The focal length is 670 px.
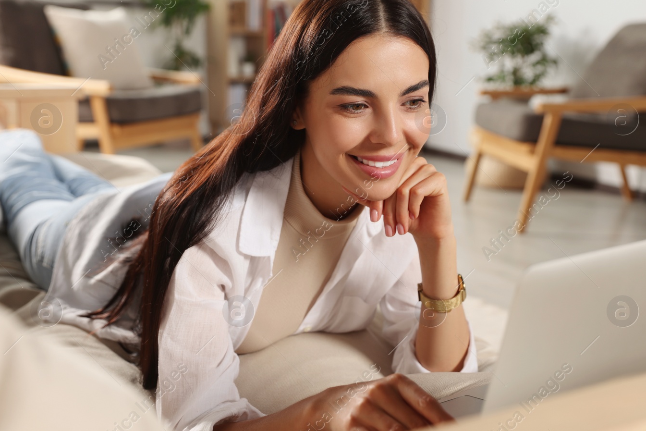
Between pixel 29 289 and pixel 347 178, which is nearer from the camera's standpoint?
pixel 347 178

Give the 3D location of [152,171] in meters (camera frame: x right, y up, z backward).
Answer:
(-0.54, 0.14, -2.14)

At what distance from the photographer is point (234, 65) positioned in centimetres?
523

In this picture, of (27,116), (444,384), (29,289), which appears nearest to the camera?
(444,384)

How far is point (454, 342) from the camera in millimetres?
1082

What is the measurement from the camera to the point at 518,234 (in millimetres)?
3084

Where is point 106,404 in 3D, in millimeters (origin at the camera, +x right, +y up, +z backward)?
(-104, -91, -325)

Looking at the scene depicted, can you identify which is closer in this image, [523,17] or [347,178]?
[347,178]

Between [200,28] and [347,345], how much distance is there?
182 inches

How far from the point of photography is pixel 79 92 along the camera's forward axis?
266 centimetres

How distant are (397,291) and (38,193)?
0.93m

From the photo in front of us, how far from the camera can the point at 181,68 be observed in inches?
199

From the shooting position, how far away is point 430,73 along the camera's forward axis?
106cm

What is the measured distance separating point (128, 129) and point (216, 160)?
106 inches

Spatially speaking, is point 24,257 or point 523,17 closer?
point 24,257

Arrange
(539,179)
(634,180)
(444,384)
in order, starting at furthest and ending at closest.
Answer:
(634,180) → (539,179) → (444,384)

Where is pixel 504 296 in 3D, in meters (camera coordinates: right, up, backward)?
(0.64, -0.28, -2.34)

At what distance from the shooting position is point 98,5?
190 inches

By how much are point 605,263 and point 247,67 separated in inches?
194

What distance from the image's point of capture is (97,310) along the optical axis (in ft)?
4.19

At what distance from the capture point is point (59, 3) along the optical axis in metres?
3.96

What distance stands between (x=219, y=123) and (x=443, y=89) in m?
1.74

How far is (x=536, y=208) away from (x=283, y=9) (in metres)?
2.74
